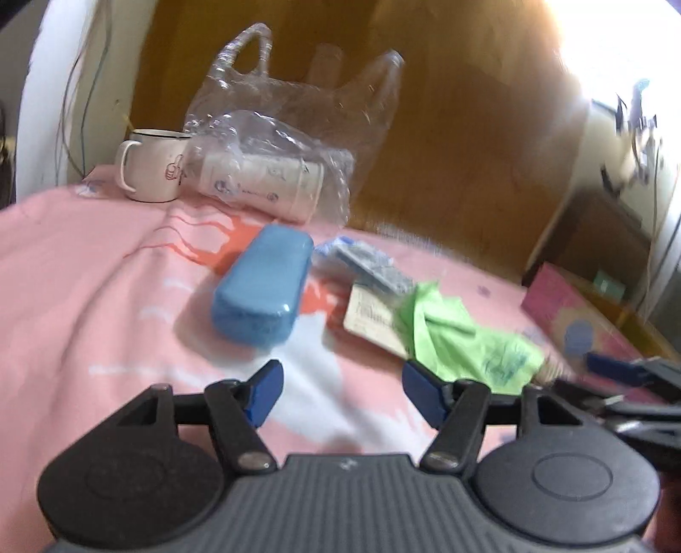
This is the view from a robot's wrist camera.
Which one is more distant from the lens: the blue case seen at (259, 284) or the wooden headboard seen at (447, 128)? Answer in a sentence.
In terms of distance to the camera, between the blue case seen at (259, 284) and the wooden headboard seen at (447, 128) the larger belongs to the wooden headboard.
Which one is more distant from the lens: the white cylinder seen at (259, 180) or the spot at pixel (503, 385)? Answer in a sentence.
In terms of distance to the camera, between the white cylinder seen at (259, 180) and the spot at pixel (503, 385) the larger belongs to the white cylinder seen at (259, 180).
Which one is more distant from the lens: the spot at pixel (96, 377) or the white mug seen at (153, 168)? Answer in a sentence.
In terms of distance to the camera, between the spot at pixel (96, 377) and the white mug seen at (153, 168) the larger belongs to the white mug seen at (153, 168).
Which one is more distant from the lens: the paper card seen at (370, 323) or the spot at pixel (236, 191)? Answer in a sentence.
In terms of distance to the camera, between the paper card seen at (370, 323) and the spot at pixel (236, 191) the larger belongs to the spot at pixel (236, 191).
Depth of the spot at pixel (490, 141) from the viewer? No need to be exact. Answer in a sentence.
Seen from the camera, the spot at pixel (490, 141) lies at a depth of 0.41 meters.
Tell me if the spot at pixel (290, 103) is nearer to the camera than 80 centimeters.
Yes
